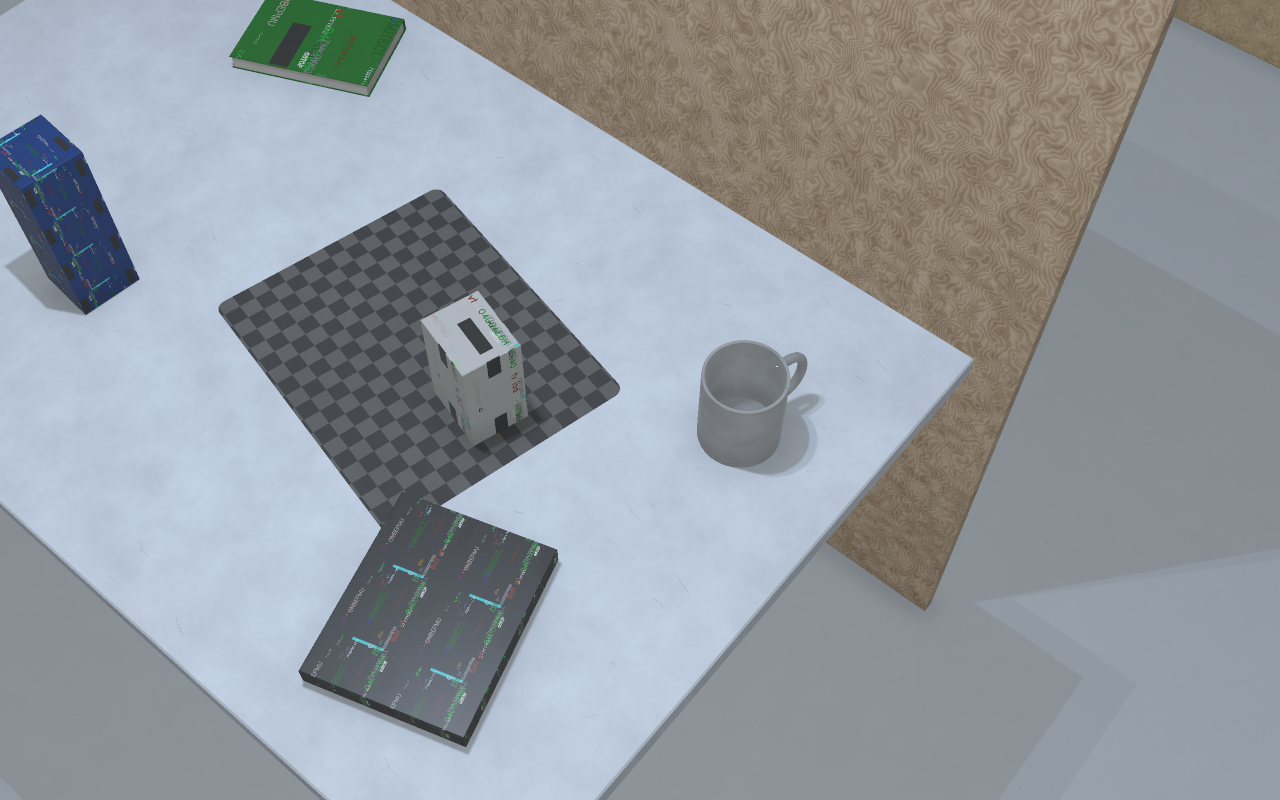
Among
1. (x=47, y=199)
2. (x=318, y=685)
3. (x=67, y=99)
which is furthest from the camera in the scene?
(x=67, y=99)

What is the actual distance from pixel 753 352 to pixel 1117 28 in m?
0.443

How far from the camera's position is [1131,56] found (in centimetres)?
130.6

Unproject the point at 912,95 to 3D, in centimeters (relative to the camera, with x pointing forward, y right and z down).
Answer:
(152.5, 29.1, -32.5)

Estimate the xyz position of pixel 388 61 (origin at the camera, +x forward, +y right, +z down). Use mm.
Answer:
(1705, -300, -404)

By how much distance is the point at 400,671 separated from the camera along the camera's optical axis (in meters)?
1.253

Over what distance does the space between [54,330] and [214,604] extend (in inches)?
14.92

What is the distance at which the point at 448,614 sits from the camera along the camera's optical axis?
128.3cm

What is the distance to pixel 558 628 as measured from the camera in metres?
1.302

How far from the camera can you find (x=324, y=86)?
1.680 metres

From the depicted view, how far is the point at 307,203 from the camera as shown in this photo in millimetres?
1581

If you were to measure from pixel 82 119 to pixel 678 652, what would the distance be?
946 millimetres

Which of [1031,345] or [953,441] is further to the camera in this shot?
[953,441]

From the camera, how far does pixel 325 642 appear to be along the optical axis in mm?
1267

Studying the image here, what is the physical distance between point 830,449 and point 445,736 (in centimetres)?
46.5

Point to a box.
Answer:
(63, 214)

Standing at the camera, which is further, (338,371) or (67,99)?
(67,99)

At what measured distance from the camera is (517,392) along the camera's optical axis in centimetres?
138.4
